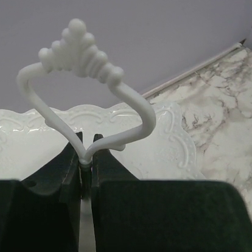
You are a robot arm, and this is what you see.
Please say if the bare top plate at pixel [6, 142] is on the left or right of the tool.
left
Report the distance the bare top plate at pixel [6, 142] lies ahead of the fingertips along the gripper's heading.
1.0 centimeters
